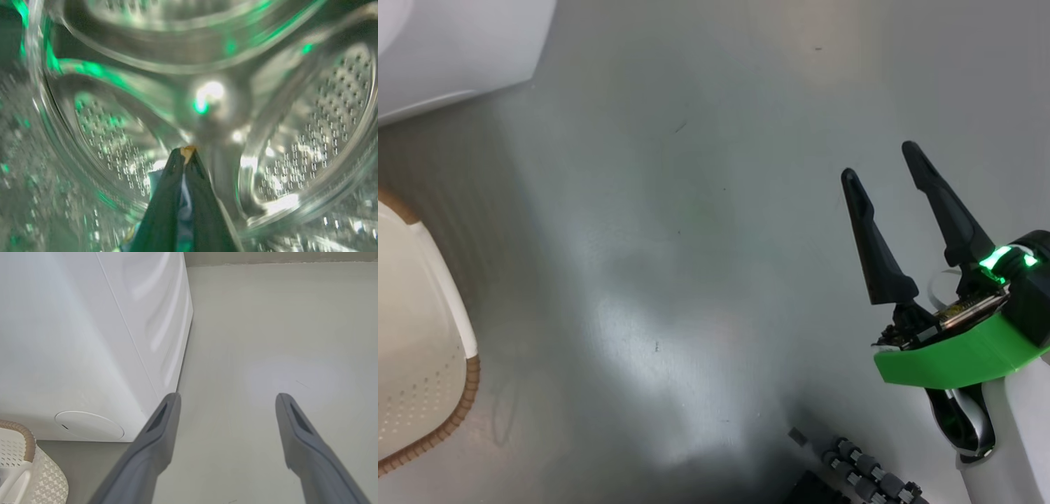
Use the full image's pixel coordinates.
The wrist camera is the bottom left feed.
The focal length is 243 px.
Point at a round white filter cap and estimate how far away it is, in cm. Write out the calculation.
Position in the image: (89, 425)
Edges: (55, 418), (123, 435)
Size in the image = √((123 - 55)² + (435 - 418)²) = 70 px
Real size ≈ 10.5 cm
Distance = focal length · real size / size in the image = 243 · 10.5 / 70 = 36.5 cm
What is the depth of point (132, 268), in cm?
29.3
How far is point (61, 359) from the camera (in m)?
0.263
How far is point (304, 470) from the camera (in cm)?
7.5
